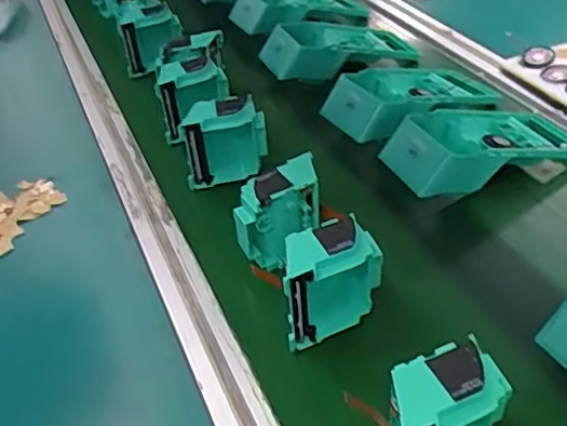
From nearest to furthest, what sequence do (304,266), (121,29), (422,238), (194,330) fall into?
(304,266)
(194,330)
(422,238)
(121,29)

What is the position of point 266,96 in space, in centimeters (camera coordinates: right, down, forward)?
(-2.1, -14.1, 76.5)

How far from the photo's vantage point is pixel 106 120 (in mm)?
718

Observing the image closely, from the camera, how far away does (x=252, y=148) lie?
0.609 metres

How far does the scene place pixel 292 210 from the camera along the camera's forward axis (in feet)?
1.624

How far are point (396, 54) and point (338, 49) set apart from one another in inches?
3.31

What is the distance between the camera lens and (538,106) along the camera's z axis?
65.0 centimetres

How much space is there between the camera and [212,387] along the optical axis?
1.402ft

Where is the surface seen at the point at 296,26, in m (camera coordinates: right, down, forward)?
(0.017, -0.237, 0.804)

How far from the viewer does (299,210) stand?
0.501 m

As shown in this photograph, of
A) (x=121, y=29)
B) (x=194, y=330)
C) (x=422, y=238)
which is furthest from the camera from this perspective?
(x=121, y=29)

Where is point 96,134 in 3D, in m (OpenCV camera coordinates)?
(-0.203, -0.085, 0.684)

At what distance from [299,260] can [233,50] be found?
1.463ft

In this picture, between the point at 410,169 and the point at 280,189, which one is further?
the point at 410,169

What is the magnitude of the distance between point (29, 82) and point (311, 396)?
686 millimetres

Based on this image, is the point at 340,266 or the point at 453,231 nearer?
the point at 340,266

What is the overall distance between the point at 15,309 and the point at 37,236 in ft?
0.243

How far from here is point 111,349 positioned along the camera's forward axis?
1.611 ft

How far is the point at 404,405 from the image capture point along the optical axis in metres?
0.331

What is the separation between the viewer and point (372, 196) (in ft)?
1.912

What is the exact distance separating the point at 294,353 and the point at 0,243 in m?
0.293

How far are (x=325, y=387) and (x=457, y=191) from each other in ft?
0.721

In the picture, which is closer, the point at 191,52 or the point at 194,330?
the point at 194,330
